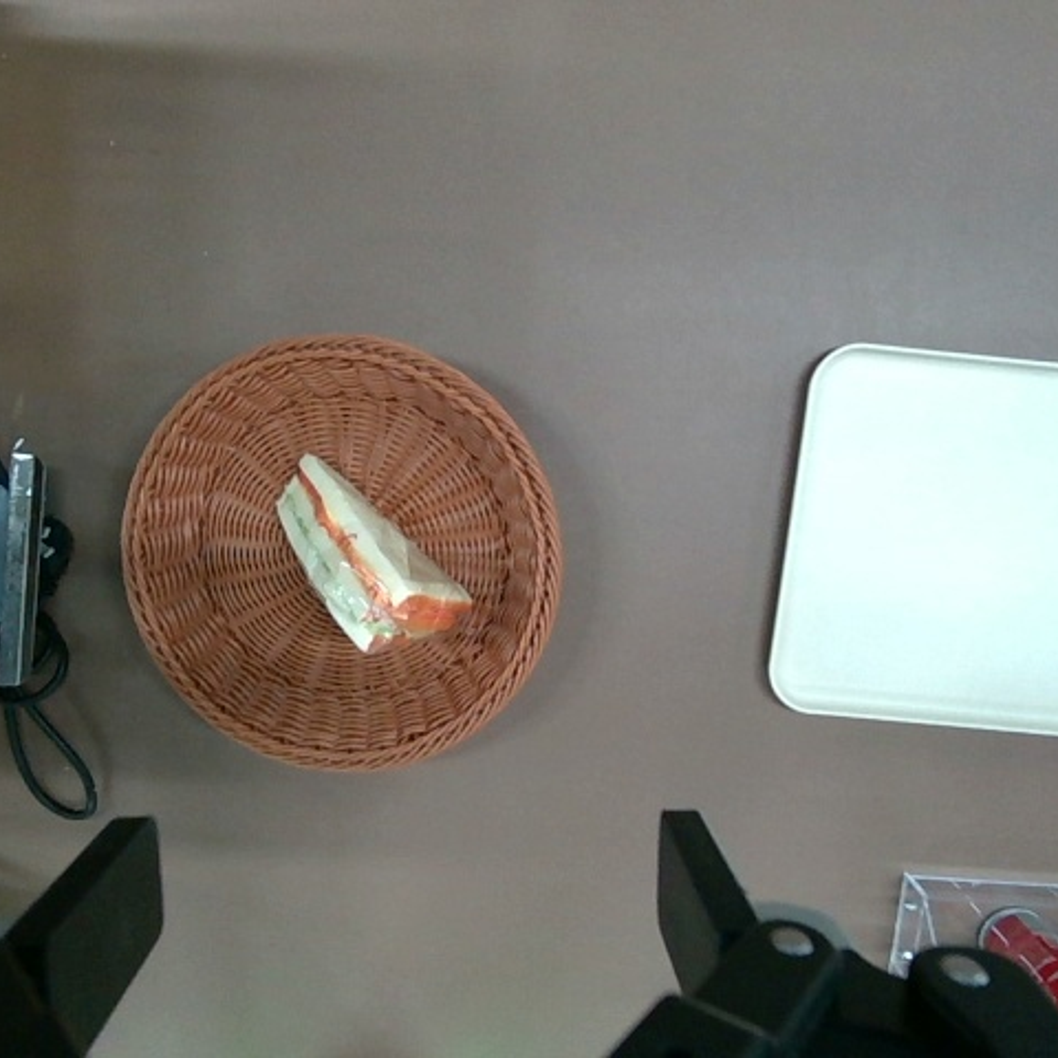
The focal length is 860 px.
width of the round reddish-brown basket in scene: 29.0 centimetres
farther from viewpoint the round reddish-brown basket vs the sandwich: the round reddish-brown basket
